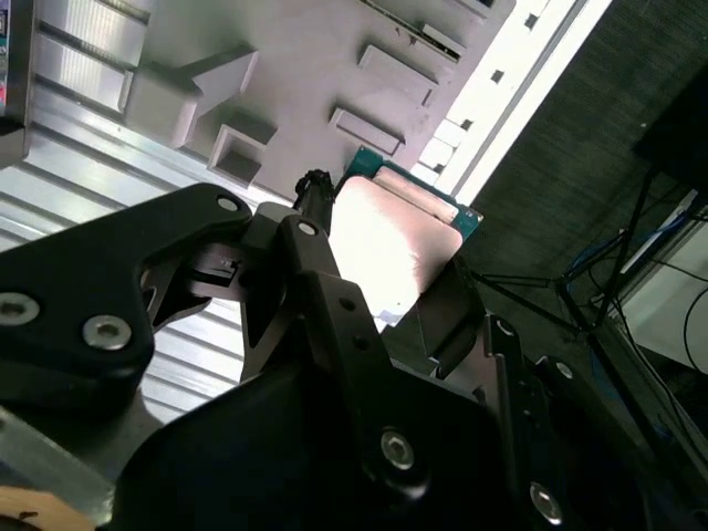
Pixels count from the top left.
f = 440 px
| farther one between the spot at [62, 491] and the cpu at pixel [393, 237] | the cpu at pixel [393, 237] |
| farther of the spot at [405, 325] and the spot at [155, 424] | the spot at [405, 325] |
| point-to-point distance the cpu at pixel [393, 237]–the spot at [155, 424] | 9cm |
| the spot at [115, 139] depth | 36cm |
| closest between the spot at [677, 311] and the spot at [258, 231] | the spot at [258, 231] |
